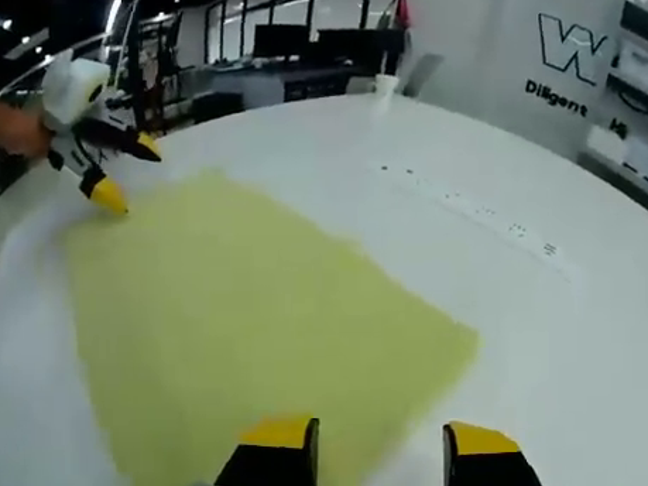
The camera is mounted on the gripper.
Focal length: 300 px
[request] Please compute the straight-line distance between point x=535, y=91 and the white table located at x=613, y=356. Report lengths in cm.
[reply] 244.6
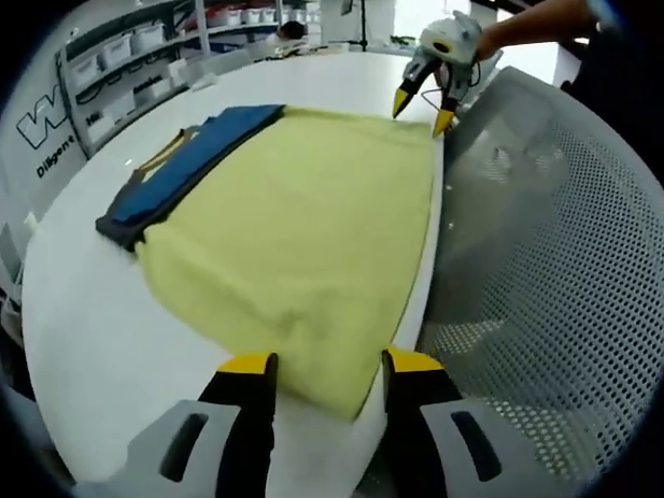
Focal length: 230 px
[request] Please compute the straight-line distance between point x=407, y=148 and point x=395, y=229. Report lengths in cm.
[reply] 14.2
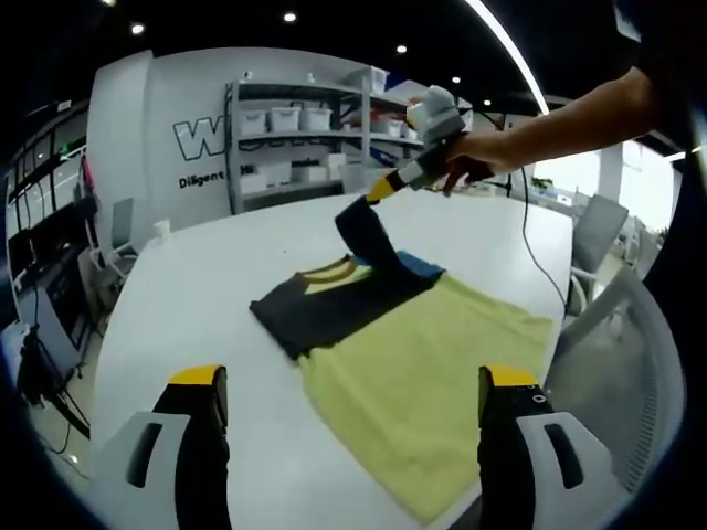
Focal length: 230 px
[request] Please compute the straight-line distance between the white table located at x=187, y=298 and point x=335, y=160. Report lengths in cm.
[reply] 242.6
